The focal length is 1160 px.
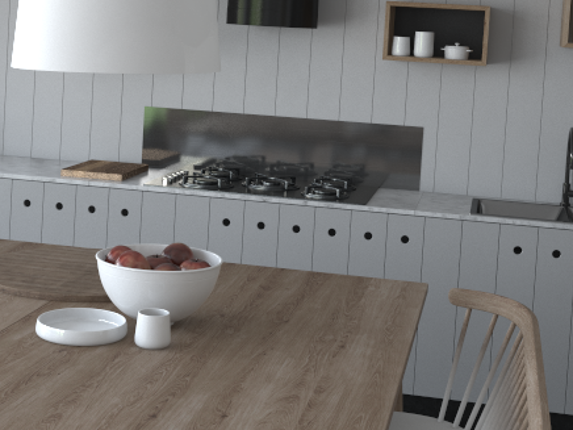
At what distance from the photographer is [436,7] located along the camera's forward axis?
198 inches

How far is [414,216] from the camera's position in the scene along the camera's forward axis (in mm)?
4877

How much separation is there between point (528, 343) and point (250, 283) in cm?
91

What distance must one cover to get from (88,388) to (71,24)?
740mm

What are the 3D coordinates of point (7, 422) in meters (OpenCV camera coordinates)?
(-0.51, 0.38, 2.19)

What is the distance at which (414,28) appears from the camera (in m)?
5.31

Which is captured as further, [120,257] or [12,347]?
[120,257]

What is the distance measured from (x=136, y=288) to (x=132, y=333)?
0.12 metres

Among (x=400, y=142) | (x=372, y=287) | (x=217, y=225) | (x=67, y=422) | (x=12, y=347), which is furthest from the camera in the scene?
(x=400, y=142)

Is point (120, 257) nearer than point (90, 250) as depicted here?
Yes

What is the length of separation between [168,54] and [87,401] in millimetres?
702

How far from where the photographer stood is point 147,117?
5.61 metres

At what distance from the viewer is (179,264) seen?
2.95 metres

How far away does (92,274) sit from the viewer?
330 cm

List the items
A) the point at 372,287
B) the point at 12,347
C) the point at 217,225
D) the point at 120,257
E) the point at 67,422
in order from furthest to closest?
1. the point at 217,225
2. the point at 372,287
3. the point at 120,257
4. the point at 12,347
5. the point at 67,422

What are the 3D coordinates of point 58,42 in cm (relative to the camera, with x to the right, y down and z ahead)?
(-46, -34, 228)

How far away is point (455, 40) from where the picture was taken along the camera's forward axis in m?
5.28

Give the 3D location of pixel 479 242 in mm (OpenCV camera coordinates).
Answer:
(788, 107, 4845)

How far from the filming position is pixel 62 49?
7.48 ft

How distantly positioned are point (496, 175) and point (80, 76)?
2.05 meters

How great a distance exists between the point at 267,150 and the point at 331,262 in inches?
31.5

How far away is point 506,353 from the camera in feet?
16.1

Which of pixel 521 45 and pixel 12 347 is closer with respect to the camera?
pixel 12 347
